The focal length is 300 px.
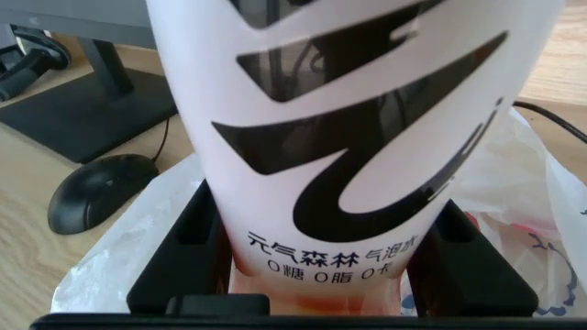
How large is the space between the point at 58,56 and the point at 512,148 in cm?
68.0

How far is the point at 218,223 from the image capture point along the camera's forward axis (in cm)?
8.8

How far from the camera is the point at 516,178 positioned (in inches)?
7.36

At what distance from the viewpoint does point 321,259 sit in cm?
7.2

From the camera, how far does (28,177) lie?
322 millimetres

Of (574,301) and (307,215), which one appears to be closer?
(307,215)

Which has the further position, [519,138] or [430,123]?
[519,138]

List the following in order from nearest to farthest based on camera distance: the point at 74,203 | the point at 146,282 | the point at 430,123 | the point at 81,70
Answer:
the point at 430,123
the point at 146,282
the point at 74,203
the point at 81,70

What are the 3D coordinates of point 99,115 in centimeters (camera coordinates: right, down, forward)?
(-25.7, -6.8, 39.8)

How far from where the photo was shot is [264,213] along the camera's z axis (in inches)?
2.54

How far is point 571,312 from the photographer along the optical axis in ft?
0.501

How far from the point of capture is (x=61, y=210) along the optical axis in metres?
0.241

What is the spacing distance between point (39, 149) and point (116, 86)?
0.409ft

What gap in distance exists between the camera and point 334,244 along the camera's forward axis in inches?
2.66

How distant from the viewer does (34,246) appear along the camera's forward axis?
0.246 meters

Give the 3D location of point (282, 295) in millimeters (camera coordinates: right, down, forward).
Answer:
(-2, 38, 87)

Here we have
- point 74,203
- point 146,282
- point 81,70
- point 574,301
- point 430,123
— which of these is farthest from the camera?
point 81,70

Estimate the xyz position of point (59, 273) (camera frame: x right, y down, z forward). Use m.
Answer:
(-0.174, 0.081, 0.223)

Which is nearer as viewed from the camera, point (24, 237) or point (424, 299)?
point (424, 299)

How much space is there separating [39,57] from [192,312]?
25.68 inches

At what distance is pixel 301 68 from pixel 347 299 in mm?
69

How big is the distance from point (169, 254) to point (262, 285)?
0.029m

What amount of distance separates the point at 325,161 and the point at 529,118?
0.374 meters
